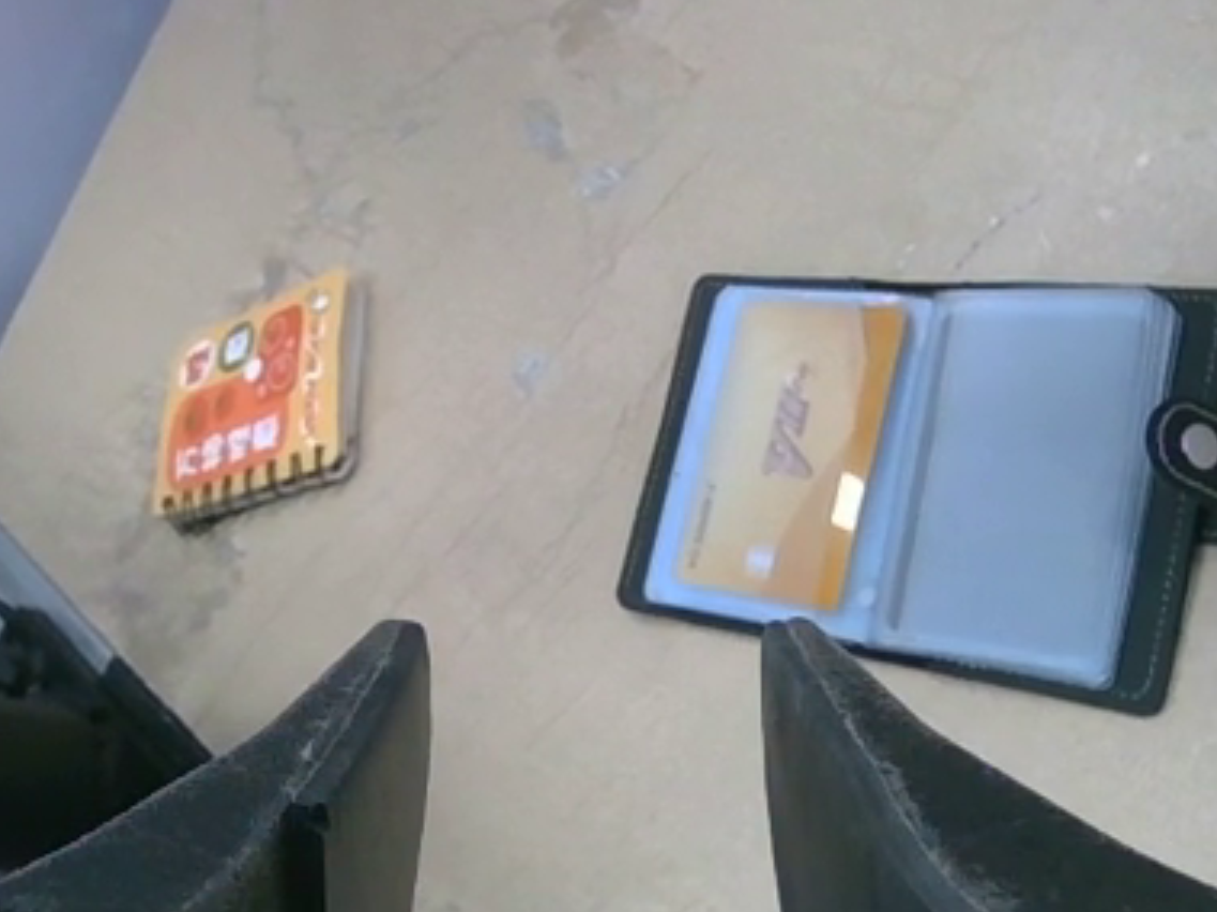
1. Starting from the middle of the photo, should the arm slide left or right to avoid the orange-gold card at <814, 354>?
left
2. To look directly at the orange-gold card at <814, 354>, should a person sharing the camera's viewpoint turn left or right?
right
